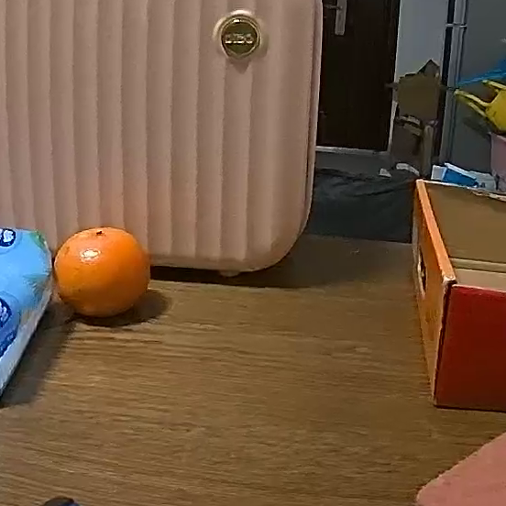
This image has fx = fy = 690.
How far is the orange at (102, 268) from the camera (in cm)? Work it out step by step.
Actual span: about 6.0 cm
Endpoints: (102, 226), (102, 318)
Span in the image = 318 - 226 = 92 px
Distance from the camera = focal length * actual span / span in the image = 690 * 6.0 / 92 = 45.0 cm
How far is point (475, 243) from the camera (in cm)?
54.9
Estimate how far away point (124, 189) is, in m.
0.467
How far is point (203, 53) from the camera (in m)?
0.422
